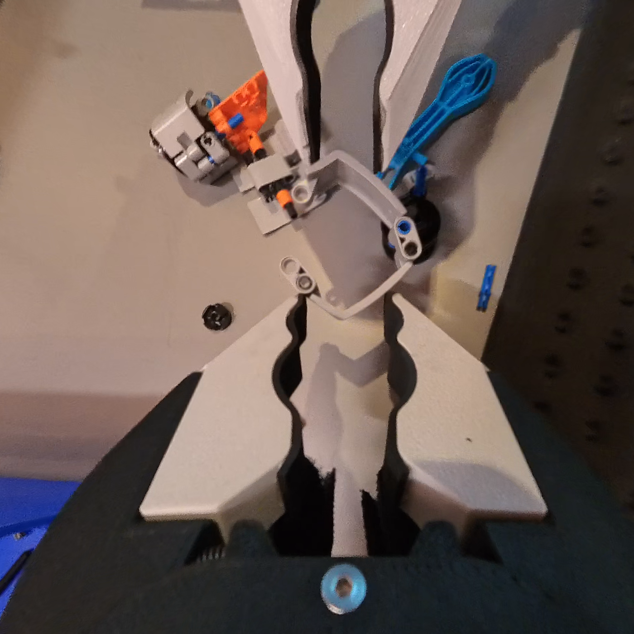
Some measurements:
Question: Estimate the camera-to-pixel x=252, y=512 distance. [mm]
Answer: About 66 mm.

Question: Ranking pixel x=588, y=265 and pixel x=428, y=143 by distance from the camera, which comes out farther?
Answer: Pixel x=428, y=143.

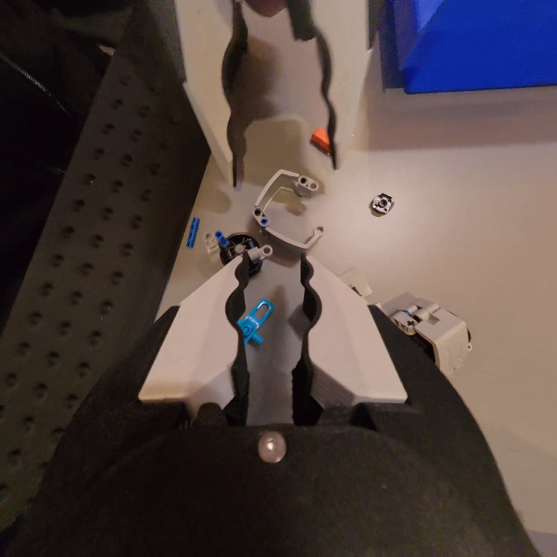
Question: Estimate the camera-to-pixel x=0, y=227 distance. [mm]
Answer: About 164 mm.

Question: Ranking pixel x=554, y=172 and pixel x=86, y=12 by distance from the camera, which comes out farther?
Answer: Pixel x=86, y=12.

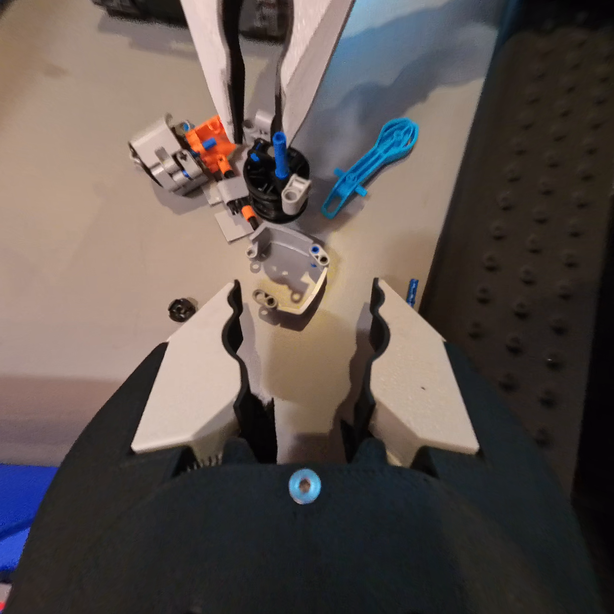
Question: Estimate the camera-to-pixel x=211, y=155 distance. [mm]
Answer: About 180 mm.

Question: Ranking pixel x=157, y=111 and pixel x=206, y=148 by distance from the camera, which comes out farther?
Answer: Pixel x=157, y=111.

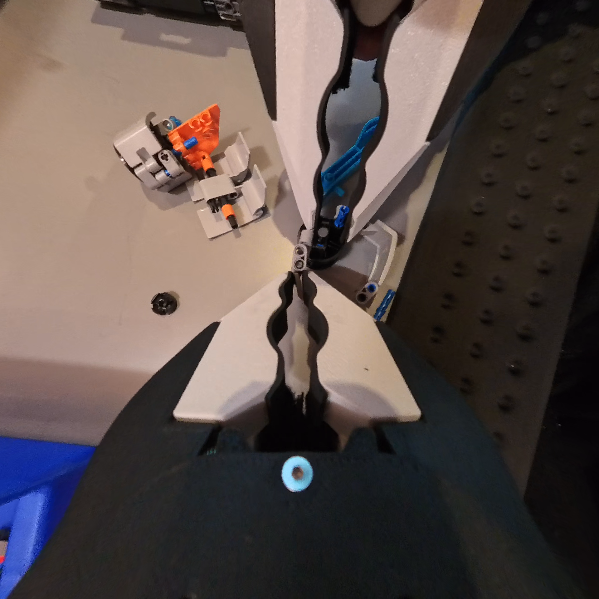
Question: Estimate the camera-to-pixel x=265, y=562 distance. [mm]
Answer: About 39 mm.

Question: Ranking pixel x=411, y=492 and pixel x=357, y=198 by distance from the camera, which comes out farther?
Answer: Pixel x=357, y=198.

